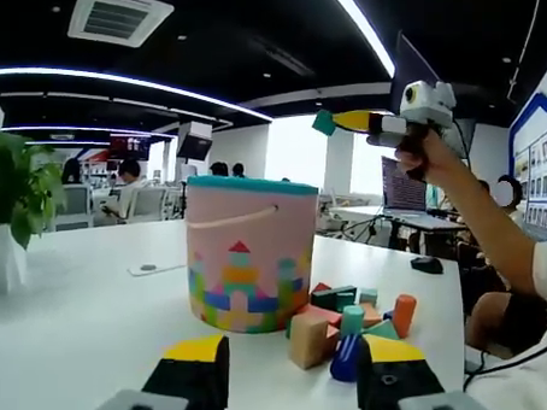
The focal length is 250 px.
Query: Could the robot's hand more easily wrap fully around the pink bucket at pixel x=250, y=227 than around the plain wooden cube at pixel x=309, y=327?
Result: no
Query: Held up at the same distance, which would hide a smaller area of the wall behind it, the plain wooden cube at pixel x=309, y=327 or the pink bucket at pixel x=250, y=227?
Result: the plain wooden cube
